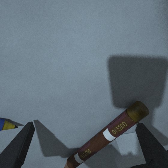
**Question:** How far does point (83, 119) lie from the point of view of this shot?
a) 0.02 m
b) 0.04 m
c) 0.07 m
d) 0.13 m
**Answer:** d

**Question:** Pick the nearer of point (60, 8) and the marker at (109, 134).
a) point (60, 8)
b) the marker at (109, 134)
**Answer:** a

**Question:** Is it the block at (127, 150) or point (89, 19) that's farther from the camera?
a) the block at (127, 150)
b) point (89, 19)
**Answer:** a

